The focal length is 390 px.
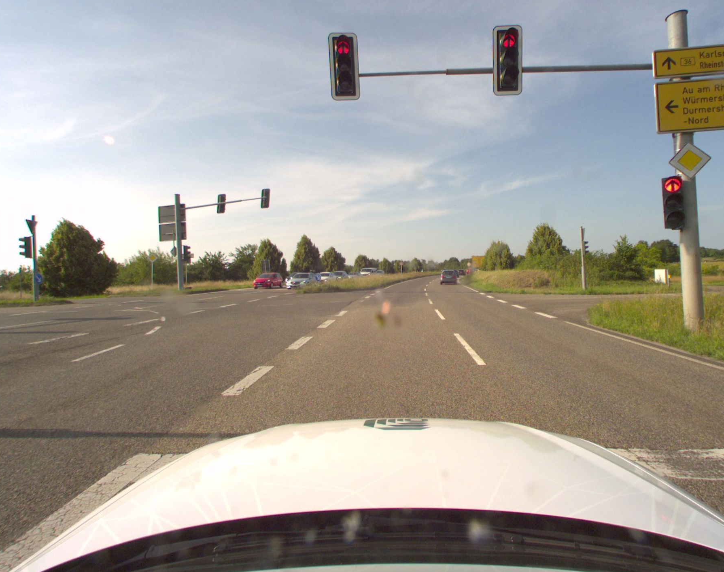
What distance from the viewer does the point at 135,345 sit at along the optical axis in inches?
349

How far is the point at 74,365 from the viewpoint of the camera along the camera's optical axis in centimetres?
699

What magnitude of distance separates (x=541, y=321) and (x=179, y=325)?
425 inches

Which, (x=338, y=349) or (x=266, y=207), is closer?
(x=338, y=349)

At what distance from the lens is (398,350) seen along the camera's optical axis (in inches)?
296

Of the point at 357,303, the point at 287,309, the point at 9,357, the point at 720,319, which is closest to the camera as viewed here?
the point at 9,357

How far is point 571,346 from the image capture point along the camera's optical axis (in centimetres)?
763

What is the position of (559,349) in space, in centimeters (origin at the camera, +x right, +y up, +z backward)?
(380, -121, -731)

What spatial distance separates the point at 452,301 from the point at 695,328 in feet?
39.0

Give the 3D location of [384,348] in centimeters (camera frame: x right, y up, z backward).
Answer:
(48, -121, -786)

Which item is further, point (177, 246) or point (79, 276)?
point (79, 276)

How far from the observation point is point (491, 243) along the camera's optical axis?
74.4 metres

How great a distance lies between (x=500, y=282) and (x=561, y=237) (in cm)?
1557

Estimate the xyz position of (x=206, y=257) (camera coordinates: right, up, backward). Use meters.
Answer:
(-29.33, 5.56, -77.27)

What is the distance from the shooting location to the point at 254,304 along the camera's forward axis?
19362 millimetres

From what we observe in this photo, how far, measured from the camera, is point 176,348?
323 inches

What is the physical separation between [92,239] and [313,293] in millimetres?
29040

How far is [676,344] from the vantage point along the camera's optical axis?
7.29m

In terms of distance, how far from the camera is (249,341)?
8.96 metres

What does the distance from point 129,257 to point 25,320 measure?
64.6 m

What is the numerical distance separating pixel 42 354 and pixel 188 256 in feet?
83.9

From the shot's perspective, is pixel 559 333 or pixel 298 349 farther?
pixel 559 333

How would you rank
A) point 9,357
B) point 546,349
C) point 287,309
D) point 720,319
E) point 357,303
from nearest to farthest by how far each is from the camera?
point 546,349
point 9,357
point 720,319
point 287,309
point 357,303
